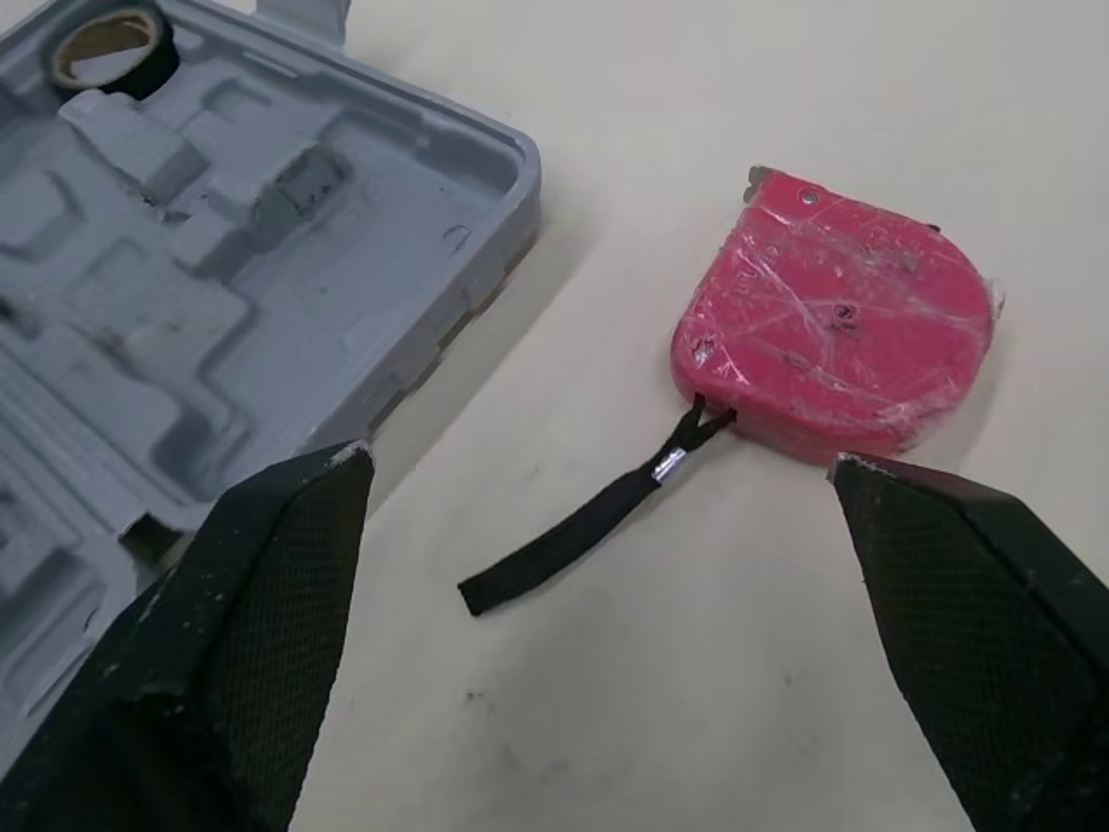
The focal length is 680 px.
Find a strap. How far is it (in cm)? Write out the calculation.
Location: (538, 562)
Edge pixels: (469, 611), (709, 420)
Span in pixels = √((709 − 469)² + (611 − 420)²) = 307 px
True span ≈ 6.4 cm
Depth = focal length × true span ÷ span in pixels = 680 × 6.4 ÷ 307 = 14.2 cm
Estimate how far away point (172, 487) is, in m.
0.146
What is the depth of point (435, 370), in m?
0.165
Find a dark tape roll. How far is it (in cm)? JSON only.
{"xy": [122, 51], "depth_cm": 22.8}
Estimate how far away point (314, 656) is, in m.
0.077
